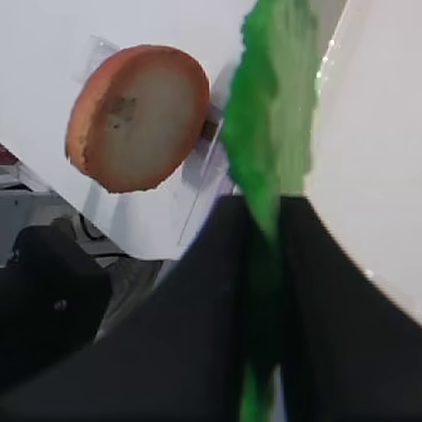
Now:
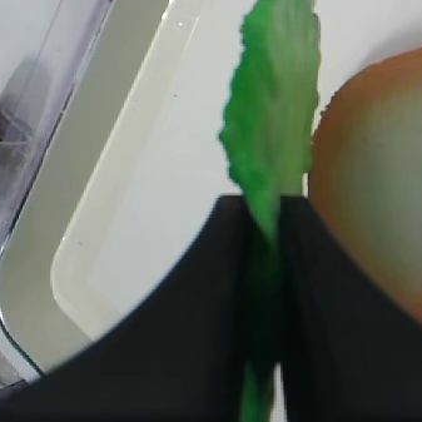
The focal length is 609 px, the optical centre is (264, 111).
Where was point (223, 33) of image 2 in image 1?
[389, 22]
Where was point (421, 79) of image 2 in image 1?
out of view
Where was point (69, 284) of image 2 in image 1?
hidden
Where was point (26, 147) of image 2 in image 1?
hidden
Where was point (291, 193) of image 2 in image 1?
on the gripper
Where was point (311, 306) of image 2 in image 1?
on the gripper
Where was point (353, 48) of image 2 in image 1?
out of view
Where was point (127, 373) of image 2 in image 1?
on the gripper
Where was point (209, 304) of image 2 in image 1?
on the gripper
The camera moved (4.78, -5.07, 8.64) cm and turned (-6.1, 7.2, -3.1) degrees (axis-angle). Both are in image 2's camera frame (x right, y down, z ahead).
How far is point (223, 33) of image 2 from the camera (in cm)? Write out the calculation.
Match in image 1: (389, 22)
Lens distortion: small
With the camera's turn undone = (389, 22) rotated by (6.1, -7.2, 3.1) degrees = (319, -38)
Shift in x = 319 - 223 = 96 px
Pixels from centre = 319 - 264 = 55 px
Depth = (focal length · move right - pixels from centre · move ahead) / shift = (609 · 4.78 - 55 · 8.64) / 96 = (2911.02 - 475.2) / 96 = 2435.82 / 96 = 25.4 cm
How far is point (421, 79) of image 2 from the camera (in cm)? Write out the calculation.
Match in image 1: out of view, so can't triangulate
Depth ≈ 19.9 cm
